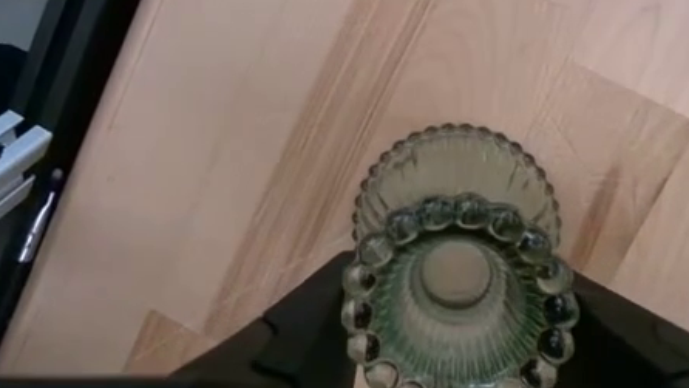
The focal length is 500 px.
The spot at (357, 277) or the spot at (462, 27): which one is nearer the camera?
the spot at (357, 277)
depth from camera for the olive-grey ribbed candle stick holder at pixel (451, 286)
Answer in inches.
3.4in
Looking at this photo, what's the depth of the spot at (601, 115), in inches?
6.0in
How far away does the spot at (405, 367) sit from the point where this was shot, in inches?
3.2in
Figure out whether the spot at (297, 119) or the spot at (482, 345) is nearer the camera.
the spot at (482, 345)
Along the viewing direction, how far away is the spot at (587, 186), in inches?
6.1in
